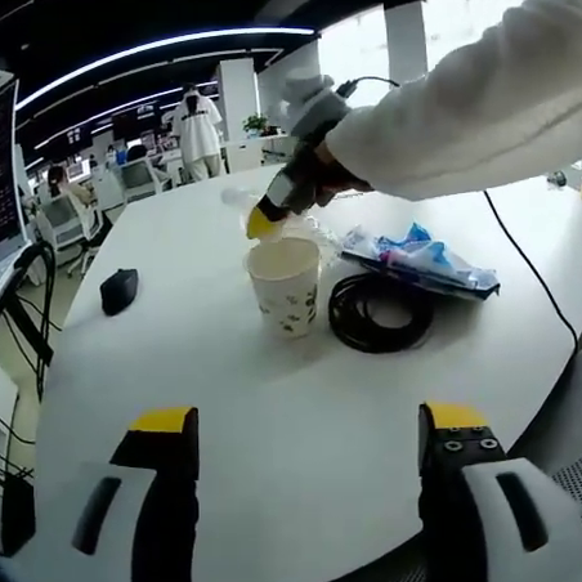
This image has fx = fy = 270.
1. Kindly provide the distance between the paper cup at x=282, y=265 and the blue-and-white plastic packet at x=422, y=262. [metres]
Approx. 0.139 metres.
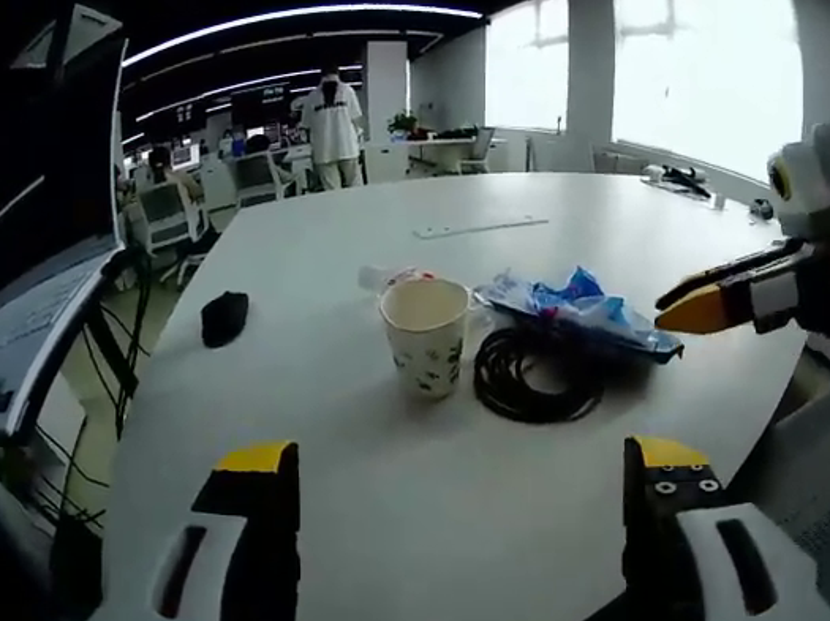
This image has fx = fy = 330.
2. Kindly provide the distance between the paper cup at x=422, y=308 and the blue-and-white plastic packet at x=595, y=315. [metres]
Approx. 0.143 metres.
